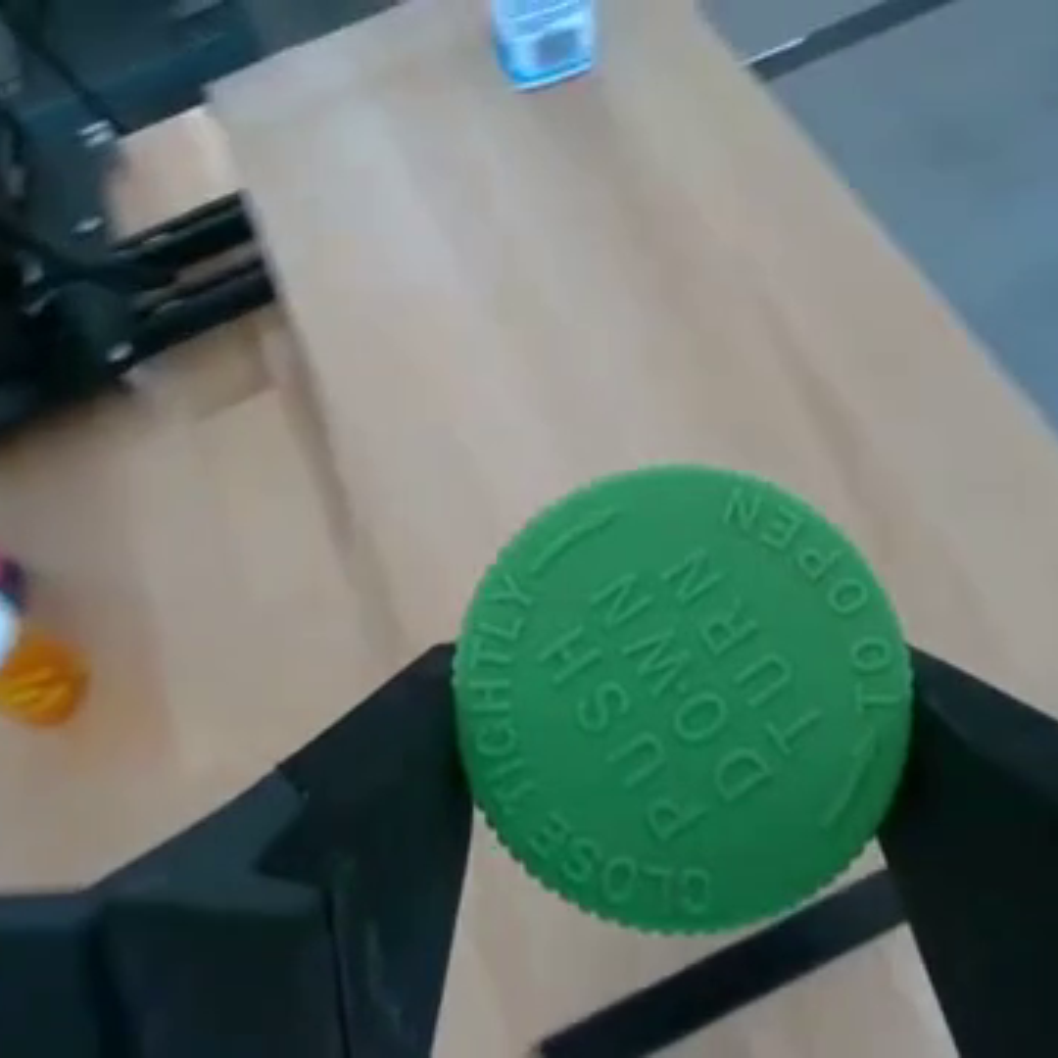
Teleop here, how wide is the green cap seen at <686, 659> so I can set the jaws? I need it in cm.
approximately 4.1 cm

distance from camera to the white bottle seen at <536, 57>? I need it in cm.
approximately 35.6 cm

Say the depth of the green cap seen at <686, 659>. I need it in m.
approximately 0.086 m

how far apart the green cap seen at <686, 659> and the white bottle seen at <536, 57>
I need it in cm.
approximately 33.0 cm

